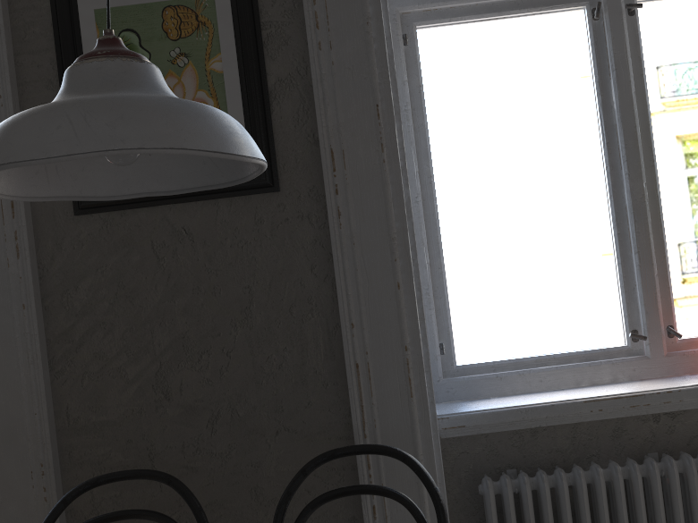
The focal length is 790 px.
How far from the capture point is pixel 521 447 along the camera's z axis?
216 centimetres

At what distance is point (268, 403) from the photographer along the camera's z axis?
201 cm

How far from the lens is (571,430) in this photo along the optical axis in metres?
2.15

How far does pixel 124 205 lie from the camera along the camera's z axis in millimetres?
2035

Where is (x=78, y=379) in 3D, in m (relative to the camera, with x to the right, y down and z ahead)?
(-0.68, 0.30, 2.05)

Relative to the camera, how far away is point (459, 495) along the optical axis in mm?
2175

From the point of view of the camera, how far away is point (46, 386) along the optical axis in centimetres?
203

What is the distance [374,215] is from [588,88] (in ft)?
14.5

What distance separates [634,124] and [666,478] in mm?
1022

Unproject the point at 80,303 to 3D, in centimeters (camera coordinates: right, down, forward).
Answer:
(-67, 11, 205)

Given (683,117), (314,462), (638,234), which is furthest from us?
(683,117)

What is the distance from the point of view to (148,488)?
2024mm

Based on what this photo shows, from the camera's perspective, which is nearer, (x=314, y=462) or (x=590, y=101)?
(x=314, y=462)

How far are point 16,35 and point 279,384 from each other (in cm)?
111

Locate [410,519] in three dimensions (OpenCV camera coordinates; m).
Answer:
(0.15, 0.64, 1.94)

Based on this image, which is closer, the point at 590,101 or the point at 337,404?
the point at 337,404

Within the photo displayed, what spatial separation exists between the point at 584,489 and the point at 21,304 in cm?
152

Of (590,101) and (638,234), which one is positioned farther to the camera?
(590,101)

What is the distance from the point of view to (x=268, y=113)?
201 cm

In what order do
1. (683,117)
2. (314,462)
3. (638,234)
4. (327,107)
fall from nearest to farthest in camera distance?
1. (314,462)
2. (327,107)
3. (638,234)
4. (683,117)

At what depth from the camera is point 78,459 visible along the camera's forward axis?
204 cm

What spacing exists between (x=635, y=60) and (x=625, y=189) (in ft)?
1.30

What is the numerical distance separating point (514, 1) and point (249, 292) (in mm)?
1201
